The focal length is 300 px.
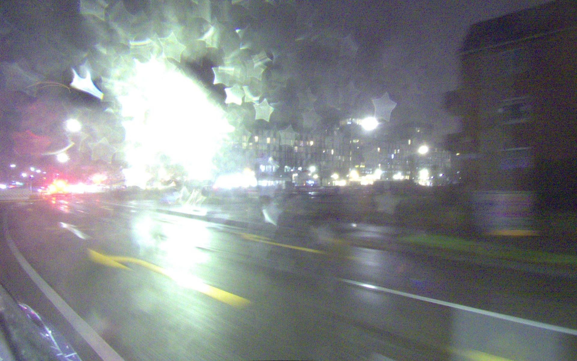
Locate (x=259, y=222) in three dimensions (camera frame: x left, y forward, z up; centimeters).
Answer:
(89, 1094, -153)

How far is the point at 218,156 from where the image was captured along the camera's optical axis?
67913 millimetres

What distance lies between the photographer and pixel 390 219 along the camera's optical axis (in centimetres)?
1079

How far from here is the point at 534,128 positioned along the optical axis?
16.4m

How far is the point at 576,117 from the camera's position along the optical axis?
15310 millimetres

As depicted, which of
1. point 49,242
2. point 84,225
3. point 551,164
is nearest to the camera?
point 49,242

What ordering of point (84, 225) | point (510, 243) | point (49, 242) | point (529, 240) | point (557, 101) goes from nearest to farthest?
point (529, 240), point (510, 243), point (49, 242), point (84, 225), point (557, 101)

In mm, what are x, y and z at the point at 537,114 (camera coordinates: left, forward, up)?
(-13834, 16339, 3456)

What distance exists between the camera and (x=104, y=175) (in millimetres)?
35851

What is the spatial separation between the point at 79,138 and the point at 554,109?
173ft

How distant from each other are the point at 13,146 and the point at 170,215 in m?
25.0

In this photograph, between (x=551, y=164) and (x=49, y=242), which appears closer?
(x=49, y=242)

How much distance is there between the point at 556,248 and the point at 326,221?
701cm

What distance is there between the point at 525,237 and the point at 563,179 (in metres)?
8.80

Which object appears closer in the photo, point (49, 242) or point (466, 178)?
point (49, 242)

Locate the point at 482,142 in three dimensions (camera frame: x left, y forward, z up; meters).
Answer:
(-11.86, 17.95, 2.17)

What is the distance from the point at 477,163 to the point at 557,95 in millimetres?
4915

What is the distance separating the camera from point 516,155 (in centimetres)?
1696

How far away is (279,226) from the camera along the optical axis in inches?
387

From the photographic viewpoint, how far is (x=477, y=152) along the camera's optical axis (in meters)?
18.1

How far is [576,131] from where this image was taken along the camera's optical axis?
15.3 meters

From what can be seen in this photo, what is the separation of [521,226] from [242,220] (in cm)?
853
